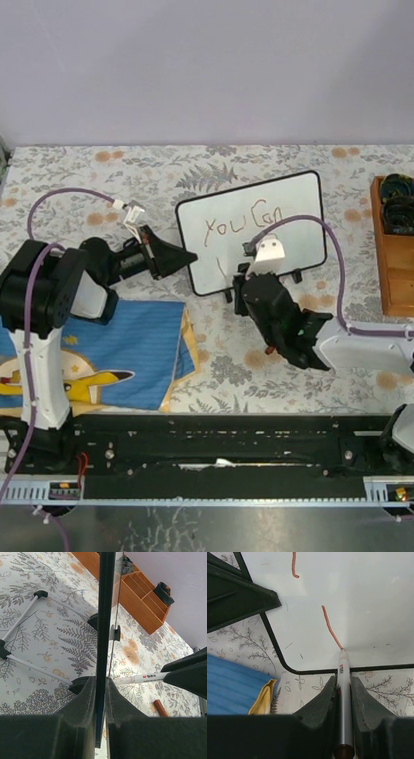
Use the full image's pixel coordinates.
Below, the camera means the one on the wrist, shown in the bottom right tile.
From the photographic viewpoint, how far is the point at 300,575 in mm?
176

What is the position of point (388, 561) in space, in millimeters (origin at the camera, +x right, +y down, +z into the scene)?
(61, -74, 151)

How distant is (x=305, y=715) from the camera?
7.8 cm

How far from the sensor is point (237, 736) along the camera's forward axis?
0.035 m

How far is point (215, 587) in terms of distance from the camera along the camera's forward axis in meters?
0.186

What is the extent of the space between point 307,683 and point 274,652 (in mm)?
68

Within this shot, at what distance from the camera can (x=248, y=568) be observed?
0.183 m

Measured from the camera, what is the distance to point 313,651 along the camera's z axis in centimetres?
21.9

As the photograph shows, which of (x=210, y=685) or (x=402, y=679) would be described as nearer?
(x=402, y=679)

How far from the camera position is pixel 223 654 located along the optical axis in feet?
1.055

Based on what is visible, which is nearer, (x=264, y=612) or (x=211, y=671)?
(x=264, y=612)

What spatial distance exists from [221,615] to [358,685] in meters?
0.145

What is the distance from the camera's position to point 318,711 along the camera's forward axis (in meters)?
0.085

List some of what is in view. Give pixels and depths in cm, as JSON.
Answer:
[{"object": "white marker", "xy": [343, 697], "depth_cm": 11.6}, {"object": "short slanted stroke", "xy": [328, 624], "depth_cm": 19.6}]

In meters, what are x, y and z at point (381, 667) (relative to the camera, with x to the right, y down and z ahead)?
(0.077, 0.014, 0.212)

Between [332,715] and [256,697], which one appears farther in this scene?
[256,697]

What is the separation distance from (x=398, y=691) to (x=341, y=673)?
106 mm

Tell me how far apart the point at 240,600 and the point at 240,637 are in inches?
5.42
